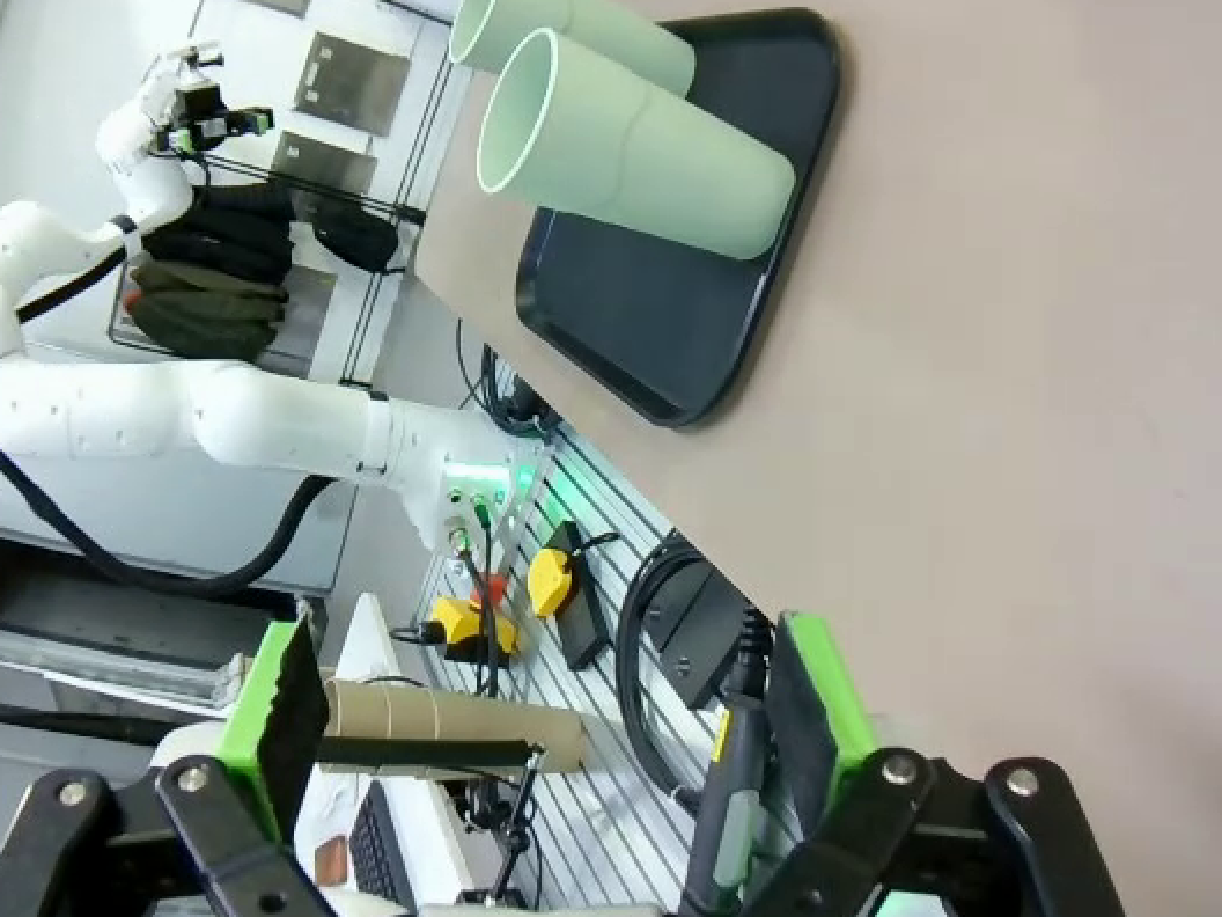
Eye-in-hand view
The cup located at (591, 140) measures 73 millimetres across.
